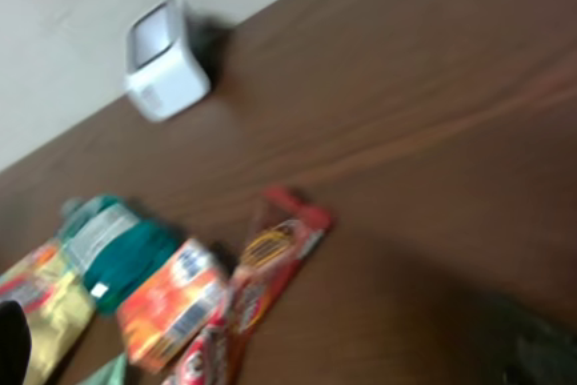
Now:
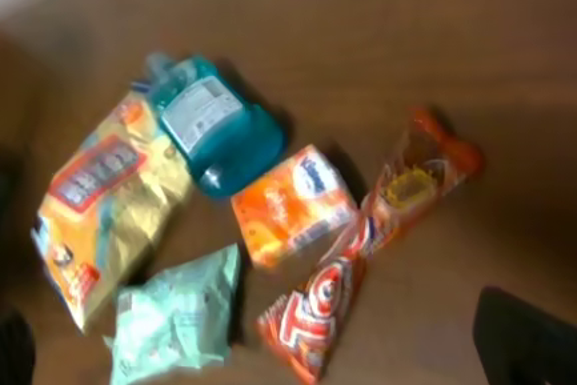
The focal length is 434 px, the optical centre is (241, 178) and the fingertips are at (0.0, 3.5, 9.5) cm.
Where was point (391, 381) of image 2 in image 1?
out of view
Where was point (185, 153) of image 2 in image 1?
[82, 275]
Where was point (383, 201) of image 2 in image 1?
[245, 265]
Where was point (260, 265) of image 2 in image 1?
[143, 363]
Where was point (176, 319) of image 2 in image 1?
out of view
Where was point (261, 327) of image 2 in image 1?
out of view
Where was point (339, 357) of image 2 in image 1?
out of view
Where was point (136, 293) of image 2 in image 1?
out of view
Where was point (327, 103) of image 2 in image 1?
[212, 209]
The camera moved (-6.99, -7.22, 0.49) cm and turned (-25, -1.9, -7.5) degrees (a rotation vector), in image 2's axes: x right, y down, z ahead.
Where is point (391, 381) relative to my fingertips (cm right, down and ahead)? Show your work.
Match in image 1: out of view, so can't triangulate
Estimated depth ≈ 23.4 cm
Right of the camera ≈ 8.2 cm
Down from the camera ≈ 11.1 cm
From the fingertips = (right, down, depth) - fingertips = (8.2, 11.1, 23.4) - (0.0, 3.5, 9.5) = (8.2, 7.6, 13.9) cm
If I closed now, would that point be between the fingertips? no
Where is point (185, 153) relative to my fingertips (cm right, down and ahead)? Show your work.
Match in image 1: (82, 275)
Lens distortion: small
With the camera's turn undone = (82, 275) rotated by (25, 1.9, 7.5) degrees = (98, 62)
Shift in y = 62 - 153 = -91 px
Pixels from centre = 62 - 178 = -116 px
Depth = (focal length · move down - pixels from centre · move ahead) / shift = (434 · (-7.22) - (-116) · 0.49) / (-91) = (-3133.48 - (-56.84)) / (-91) = -3076.64 / (-91) = 33.8 cm
Right of the camera = (x - centre x) · depth / focal length = (185 - 241) · 33.8 / 434 = -4.4 cm
Down from the camera = (y - centre y) · depth / focal length = (153 - 178) · 33.8 / 434 = -1.9 cm
From the fingertips = (right, down, depth) - fingertips = (-4.4, -1.9, 33.8) - (0.0, 3.5, 9.5) = (-4.4, -5.4, 24.3) cm
If I closed now, would that point be between the fingertips? no
